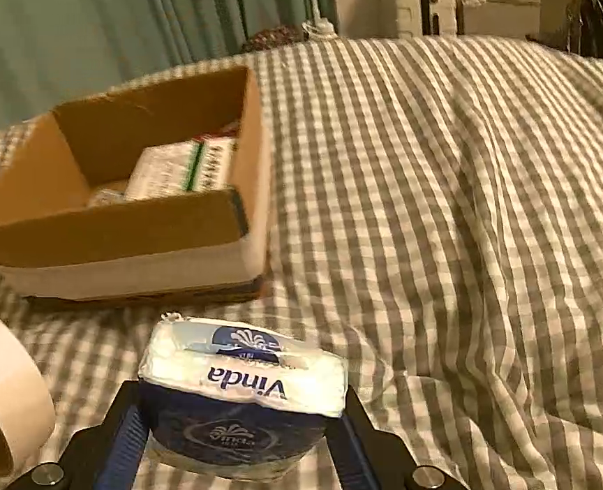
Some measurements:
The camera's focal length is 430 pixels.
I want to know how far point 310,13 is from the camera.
Close to 79.8 inches.
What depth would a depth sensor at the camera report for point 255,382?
Around 3.8 inches.
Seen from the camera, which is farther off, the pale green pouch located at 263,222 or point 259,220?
I can't spot any pale green pouch.
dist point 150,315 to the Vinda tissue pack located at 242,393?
Around 9.8 inches, point to point.
